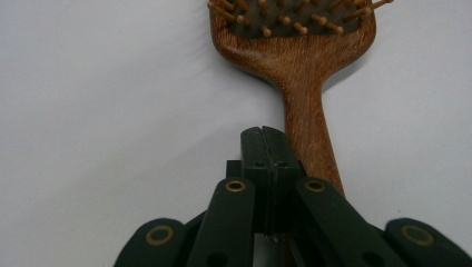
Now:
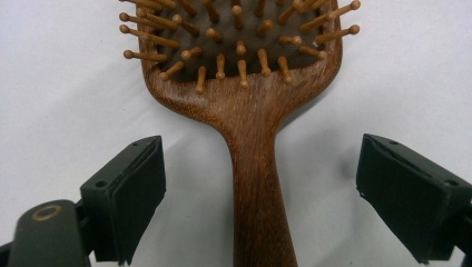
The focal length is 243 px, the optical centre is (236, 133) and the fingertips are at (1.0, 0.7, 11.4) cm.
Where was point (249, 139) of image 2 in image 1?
[301, 83]
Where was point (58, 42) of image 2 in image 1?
[133, 20]
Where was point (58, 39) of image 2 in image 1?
[134, 18]
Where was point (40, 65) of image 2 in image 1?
[116, 36]
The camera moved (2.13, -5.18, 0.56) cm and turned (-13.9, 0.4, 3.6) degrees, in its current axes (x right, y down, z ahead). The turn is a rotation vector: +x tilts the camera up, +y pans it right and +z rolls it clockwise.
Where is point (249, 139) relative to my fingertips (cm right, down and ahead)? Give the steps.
Same point in image 1: (301, 83)
Lens distortion: small
Without the rotation = (301, 83) rotated by (13.9, -0.4, -3.6) degrees = (299, 13)
Disparity in y = 13 - 139 = -126 px
Pixels from centre = 13 - 133 = -120 px
Depth = (focal length * move down - pixels from centre * move ahead) / disparity = (243 * (-5.18) - (-120) * 0.56) / (-126) = (-1258.74 - (-67.2)) / (-126) = -1191.54 / (-126) = 9.5 cm
Right of the camera = (x - centre x) * depth / focal length = (249 - 236) * 9.5 / 243 = 0.5 cm
Down from the camera = (y - centre y) * depth / focal length = (139 - 133) * 9.5 / 243 = 0.2 cm
Offset = (right, down, depth) - fingertips = (0.5, 0.2, 9.5) - (1.0, 0.7, 11.4) = (-0.5, -0.5, -1.9) cm
Is that point where the fingertips would close? maybe
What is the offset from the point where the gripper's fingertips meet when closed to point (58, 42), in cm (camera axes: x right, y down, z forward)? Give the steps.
Same point in image 1: (133, 20)
Lens distortion: small
Without the rotation = (133, 20) rotated by (13.9, -0.4, -3.6) degrees = (104, -55)
Disparity in y = -55 - 42 = -97 px
Pixels from centre = -55 - 133 = -188 px
Depth = (focal length * move down - pixels from centre * move ahead) / disparity = (243 * (-5.18) - (-188) * 0.56) / (-97) = (-1258.74 - (-105.28)) / (-97) = -1153.46 / (-97) = 11.9 cm
Right of the camera ≈ -8.8 cm
Down from the camera ≈ -4.6 cm
Offset = (right, down, depth) - fingertips = (-8.8, -4.6, 11.9) - (1.0, 0.7, 11.4) = (-9.8, -5.3, 0.5) cm
Is that point where the fingertips would close? no
